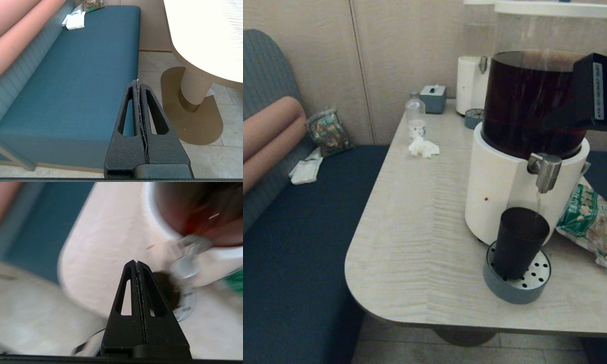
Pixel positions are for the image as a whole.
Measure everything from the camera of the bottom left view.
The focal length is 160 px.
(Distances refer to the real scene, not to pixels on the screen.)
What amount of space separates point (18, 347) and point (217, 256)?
5.209 ft

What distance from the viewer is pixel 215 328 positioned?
392 mm

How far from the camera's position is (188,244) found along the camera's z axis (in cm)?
20.3

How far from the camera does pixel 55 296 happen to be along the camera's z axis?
1337mm

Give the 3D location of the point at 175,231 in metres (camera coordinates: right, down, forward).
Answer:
(0.074, -0.057, 0.224)

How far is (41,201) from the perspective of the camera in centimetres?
103.8

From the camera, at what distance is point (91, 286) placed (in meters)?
0.490

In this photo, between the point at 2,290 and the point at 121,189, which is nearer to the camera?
the point at 121,189

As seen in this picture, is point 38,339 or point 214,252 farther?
point 38,339

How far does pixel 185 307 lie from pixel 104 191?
1.524 ft

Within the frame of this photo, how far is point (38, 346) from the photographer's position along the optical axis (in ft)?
4.134

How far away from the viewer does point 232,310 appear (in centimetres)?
39.3

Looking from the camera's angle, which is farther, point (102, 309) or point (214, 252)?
point (102, 309)

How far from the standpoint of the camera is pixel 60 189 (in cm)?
102.3

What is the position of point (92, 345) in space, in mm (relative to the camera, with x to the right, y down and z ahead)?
(-170, 427, 946)

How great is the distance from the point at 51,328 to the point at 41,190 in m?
1.011

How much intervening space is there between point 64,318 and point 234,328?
3.819 feet
